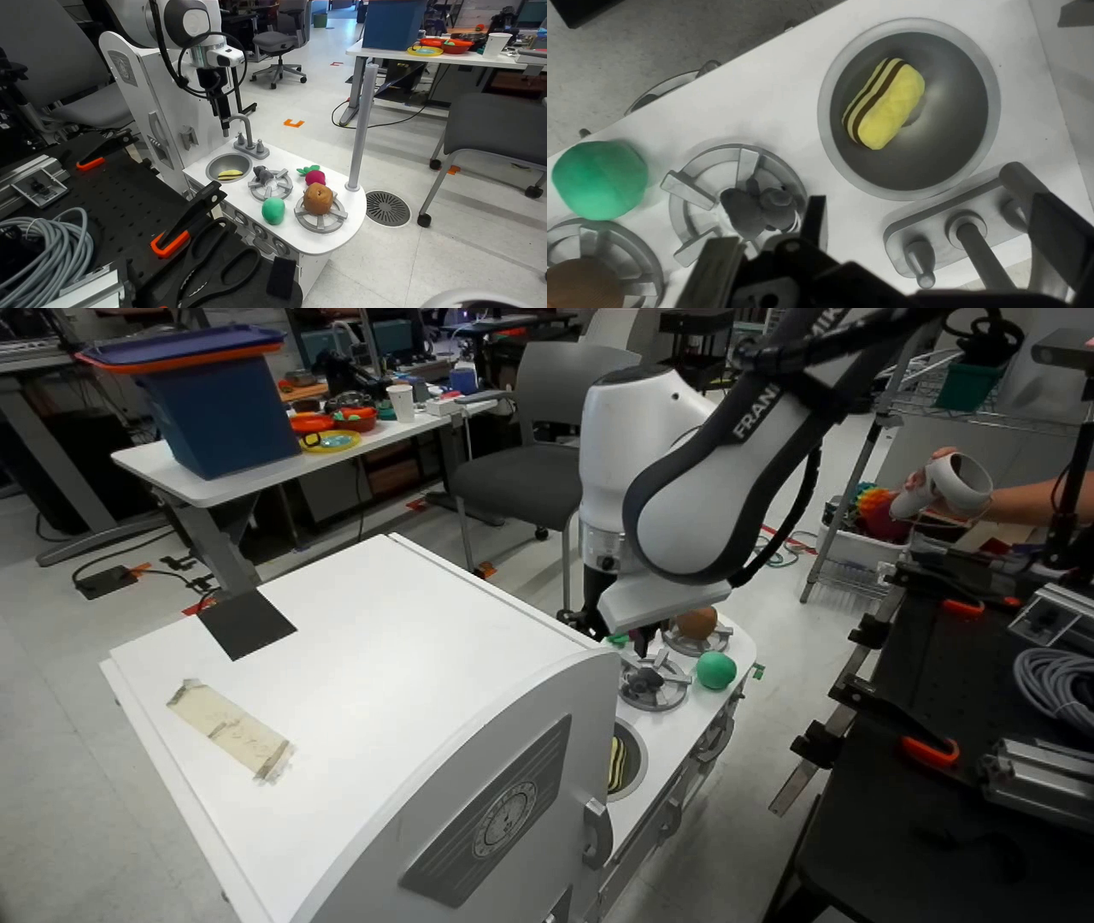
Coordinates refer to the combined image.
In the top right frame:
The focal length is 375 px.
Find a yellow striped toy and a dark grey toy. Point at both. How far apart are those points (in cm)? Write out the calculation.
Yellow striped toy: at (889, 105), depth: about 34.8 cm
Dark grey toy: at (756, 212), depth: about 32.8 cm
Difference across the image: about 15.2 cm
Depth difference = 34.8 - 32.8 = 2.0 cm
Straight-line distance = sqrt(difference across the image^2 + depth difference^2) = sqrt(15.2^2 + 2.0^2) = 15.3 cm
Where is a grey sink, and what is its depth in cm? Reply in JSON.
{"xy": [988, 105], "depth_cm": 35.1}
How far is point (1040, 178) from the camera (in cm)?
38.4
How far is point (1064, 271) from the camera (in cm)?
13.6
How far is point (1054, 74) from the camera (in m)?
0.343
